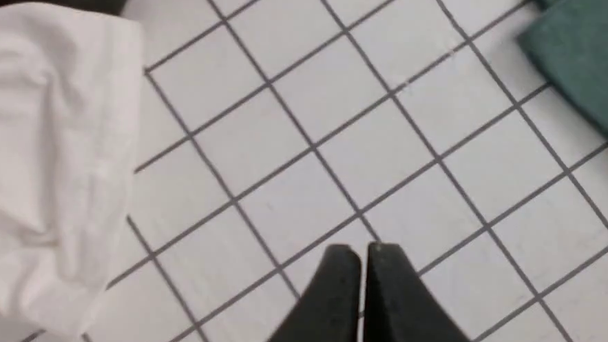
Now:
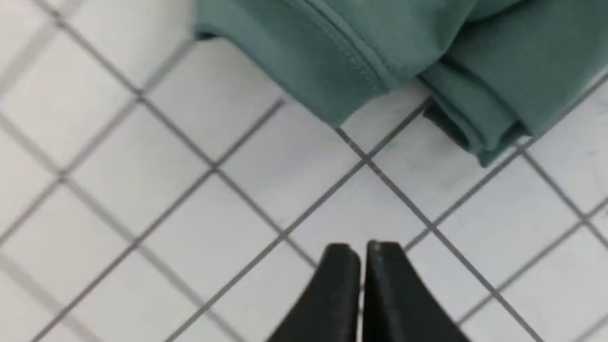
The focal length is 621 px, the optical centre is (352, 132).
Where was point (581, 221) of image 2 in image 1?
out of view
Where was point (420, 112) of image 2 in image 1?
out of view
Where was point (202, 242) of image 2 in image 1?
out of view
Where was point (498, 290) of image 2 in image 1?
out of view
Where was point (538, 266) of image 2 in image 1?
out of view
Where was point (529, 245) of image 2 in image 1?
out of view
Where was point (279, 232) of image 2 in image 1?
out of view
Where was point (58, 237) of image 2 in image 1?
out of view
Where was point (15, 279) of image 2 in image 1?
out of view
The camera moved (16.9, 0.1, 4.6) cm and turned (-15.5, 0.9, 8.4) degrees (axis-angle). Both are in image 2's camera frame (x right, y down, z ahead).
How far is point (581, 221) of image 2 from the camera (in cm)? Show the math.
Same point in image 1: out of view, so can't triangulate
Estimated depth ~ 27.0 cm
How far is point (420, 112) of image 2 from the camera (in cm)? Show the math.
Same point in image 1: out of view, so can't triangulate
Estimated depth ~ 25.6 cm
